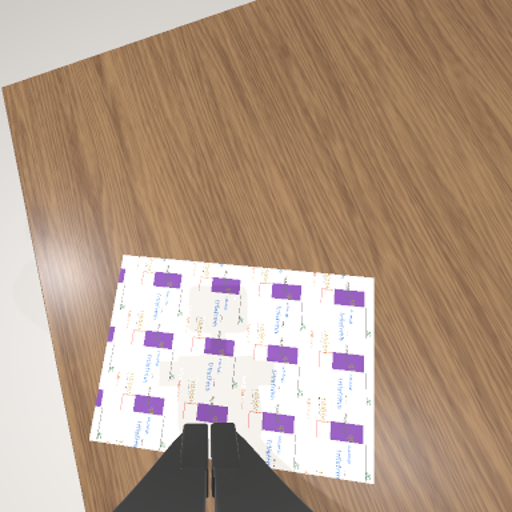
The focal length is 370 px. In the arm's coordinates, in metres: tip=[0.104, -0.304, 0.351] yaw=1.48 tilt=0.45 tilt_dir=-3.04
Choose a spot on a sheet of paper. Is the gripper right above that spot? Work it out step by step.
Sheet of paper: pixel (243, 363)
Where the gripper would land: (232, 383)
Gap right in the picture ≈ 0.012 m
Gap up in the picture ≈ 0.020 m
Picture right, in the arm's axes = (cos(yaw), sin(yaw)) = (cos(1.48), sin(1.48)) = (0.091, 0.996)
Picture up, in the arm's axes = (-sin(yaw), cos(yaw)) = (-0.996, 0.091)
Move = gap right × picture right + gap up × picture up = 0.012 × (0.091, 0.996) + 0.020 × (-0.996, 0.091) = (-0.019, 0.014) m
New position = tip + move = (0.104, -0.304) + (-0.019, 0.014) = (0.085, -0.290) m
Length of the move = √((-0.019)² + 0.014²) = 0.024 m
Lined up (within 0.02 m)? 0.024 ≥ 0.02, so no
